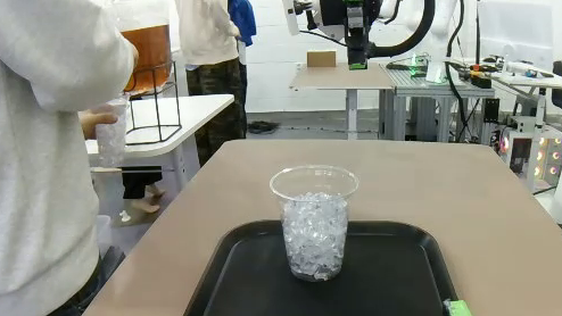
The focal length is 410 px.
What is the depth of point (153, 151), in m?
0.825
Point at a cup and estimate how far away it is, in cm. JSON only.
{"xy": [313, 192], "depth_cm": 43.8}
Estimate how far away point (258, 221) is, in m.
0.571
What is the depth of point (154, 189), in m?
2.499
